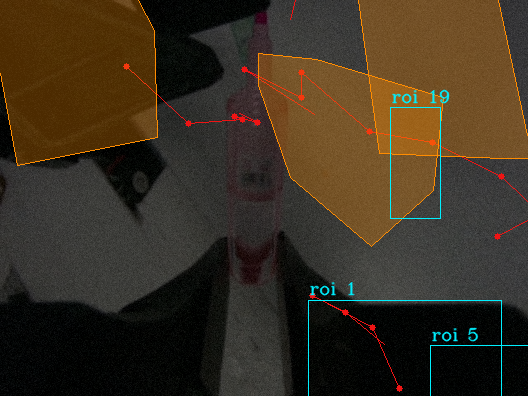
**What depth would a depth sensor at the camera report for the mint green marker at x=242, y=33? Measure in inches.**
Approximately 12.8 in.

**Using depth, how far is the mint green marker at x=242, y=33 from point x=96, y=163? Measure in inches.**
Approximately 12.7 in.

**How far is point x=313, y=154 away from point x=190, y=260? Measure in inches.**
Approximately 8.3 in.

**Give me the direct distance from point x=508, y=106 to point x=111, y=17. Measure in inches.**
Approximately 10.0 in.

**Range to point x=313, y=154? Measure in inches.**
Approximately 12.2 in.

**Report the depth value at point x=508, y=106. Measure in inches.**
Approximately 9.0 in.

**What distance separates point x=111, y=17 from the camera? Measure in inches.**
Approximately 4.2 in.

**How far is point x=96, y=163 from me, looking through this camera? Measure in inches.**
Approximately 19.9 in.

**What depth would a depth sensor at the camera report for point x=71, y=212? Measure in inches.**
Approximately 22.0 in.

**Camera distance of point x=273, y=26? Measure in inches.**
Approximately 12.5 in.

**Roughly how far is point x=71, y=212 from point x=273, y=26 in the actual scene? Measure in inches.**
Approximately 18.1 in.

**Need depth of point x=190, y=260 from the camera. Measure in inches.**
Approximately 16.2 in.

